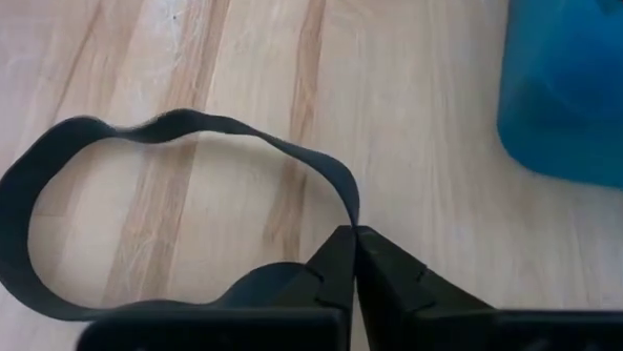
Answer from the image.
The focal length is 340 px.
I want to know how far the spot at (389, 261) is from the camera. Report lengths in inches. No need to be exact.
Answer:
3
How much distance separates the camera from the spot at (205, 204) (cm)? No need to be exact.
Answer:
13
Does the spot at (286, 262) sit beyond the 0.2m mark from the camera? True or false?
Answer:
False.
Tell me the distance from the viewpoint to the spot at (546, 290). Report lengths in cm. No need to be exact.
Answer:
11
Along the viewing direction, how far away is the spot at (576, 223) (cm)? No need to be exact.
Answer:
11
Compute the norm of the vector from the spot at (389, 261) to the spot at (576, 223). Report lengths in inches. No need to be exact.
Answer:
3
